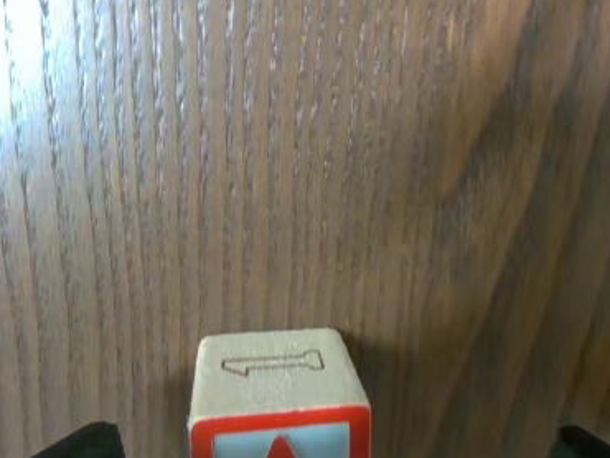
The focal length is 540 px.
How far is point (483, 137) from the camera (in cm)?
10.8
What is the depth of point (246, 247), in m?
0.11
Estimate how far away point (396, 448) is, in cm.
13.0
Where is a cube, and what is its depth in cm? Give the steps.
Pixel: (281, 406)
Edge pixels: (191, 449), (370, 435)
Size in pixels = sqrt((370 - 191)^2 + (449 - 435)^2) = 180 px
True size ≈ 2.9 cm
Distance = focal length * true size / size in pixels = 540 * 2.9 / 180 = 8.7 cm
